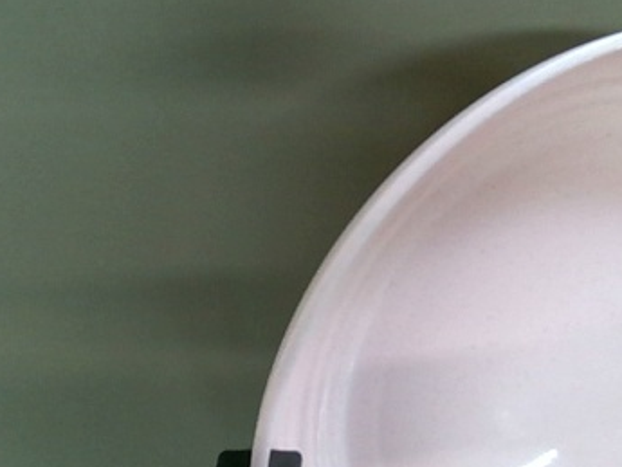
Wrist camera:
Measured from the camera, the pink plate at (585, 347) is eighteen centimetres away.
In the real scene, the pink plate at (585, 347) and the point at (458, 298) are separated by four centimetres, point to point.
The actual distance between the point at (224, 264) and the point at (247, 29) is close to eight centimetres.
